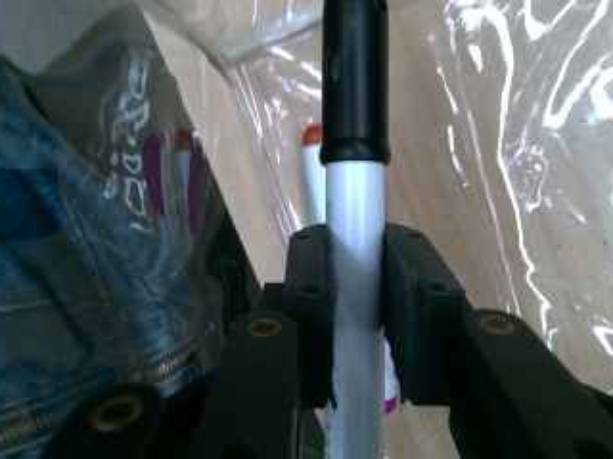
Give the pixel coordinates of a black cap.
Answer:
(355, 102)

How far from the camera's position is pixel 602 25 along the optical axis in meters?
0.174

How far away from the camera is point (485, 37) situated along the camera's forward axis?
0.183 m

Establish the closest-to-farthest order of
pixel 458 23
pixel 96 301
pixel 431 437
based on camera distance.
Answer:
pixel 458 23 → pixel 431 437 → pixel 96 301

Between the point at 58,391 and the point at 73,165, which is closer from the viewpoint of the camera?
the point at 58,391

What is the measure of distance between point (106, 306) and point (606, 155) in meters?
0.268

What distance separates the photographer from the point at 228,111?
0.680 ft

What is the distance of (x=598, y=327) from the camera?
187 millimetres

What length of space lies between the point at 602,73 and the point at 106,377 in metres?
0.283

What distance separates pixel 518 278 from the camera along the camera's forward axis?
0.629 ft

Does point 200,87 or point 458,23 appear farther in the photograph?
point 200,87

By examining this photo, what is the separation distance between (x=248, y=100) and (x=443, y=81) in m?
0.093

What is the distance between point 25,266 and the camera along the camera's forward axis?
21.6 centimetres

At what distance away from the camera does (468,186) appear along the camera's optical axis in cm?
19.1

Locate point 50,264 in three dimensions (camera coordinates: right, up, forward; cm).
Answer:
(-13.7, -1.9, 22.7)

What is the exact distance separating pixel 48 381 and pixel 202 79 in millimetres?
162

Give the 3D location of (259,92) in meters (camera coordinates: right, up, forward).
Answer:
(-0.023, 0.067, 0.203)

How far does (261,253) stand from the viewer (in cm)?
21.2

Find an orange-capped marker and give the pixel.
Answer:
[311, 167]
